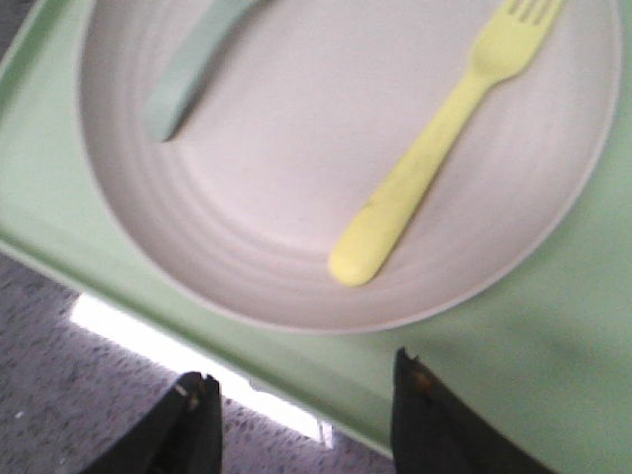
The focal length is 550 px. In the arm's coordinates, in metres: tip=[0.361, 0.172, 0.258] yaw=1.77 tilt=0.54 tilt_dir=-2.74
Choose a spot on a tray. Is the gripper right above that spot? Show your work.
Tray: at (549, 353)
Spot straight below the gripper: (342, 377)
Gap right in the image ≈ 0.088 m
Gap up in the image ≈ 0.009 m
Image right, in the arm's axes = (cos(yaw), sin(yaw)) = (cos(1.77), sin(1.77)) = (-0.198, 0.980)
Image up, in the arm's axes = (-sin(yaw), cos(yaw)) = (-0.980, -0.198)
Move = gap right * image right + gap up * image up = 0.088 * (-0.198, 0.980) + 0.009 * (-0.980, -0.198) = (-0.026, 0.084) m
Goal = tip + move = (0.361, 0.172) + (-0.026, 0.084) = (0.335, 0.256) m
Length of the move = sqrt((-0.026)^2 + 0.084^2) = 0.088 m
Lined up (within 0.02 m)? 0.088 >= 0.02, so no
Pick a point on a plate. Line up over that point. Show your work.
Plate: at (322, 90)
Spot straight below the gripper: (342, 377)
Gap right in the image ≈ -0.004 m
Gap up in the image ≈ 0.132 m
Image right, in the arm's axes = (cos(yaw), sin(yaw)) = (cos(1.77), sin(1.77)) = (-0.198, 0.980)
Image up, in the arm's axes = (-sin(yaw), cos(yaw)) = (-0.980, -0.198)
Move = gap right * image right + gap up * image up = -0.004 * (-0.198, 0.980) + 0.132 * (-0.980, -0.198) = (-0.129, -0.030) m
Goal = tip + move = (0.361, 0.172) + (-0.129, -0.030) = (0.232, 0.142) m
Length of the move = sqrt((-0.129)^2 + (-0.030)^2) = 0.132 m
Lined up to begin with (within 0.02 m)? 0.132 >= 0.02, so no
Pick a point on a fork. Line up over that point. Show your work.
Fork: at (506, 45)
Spot straight below the gripper: (342, 377)
Gap right in the image ≈ 0.079 m
Gap up in the image ≈ 0.144 m
Image right, in the arm's axes = (cos(yaw), sin(yaw)) = (cos(1.77), sin(1.77)) = (-0.198, 0.980)
Image up, in the arm's axes = (-sin(yaw), cos(yaw)) = (-0.980, -0.198)
Move = gap right * image right + gap up * image up = 0.079 * (-0.198, 0.980) + 0.144 * (-0.980, -0.198) = (-0.157, 0.049) m
Goal = tip + move = (0.361, 0.172) + (-0.157, 0.049) = (0.204, 0.221) m
Length of the move = sqrt((-0.157)^2 + 0.049^2) = 0.164 m
Lined up to begin with (within 0.02 m)? 0.164 >= 0.02, so no
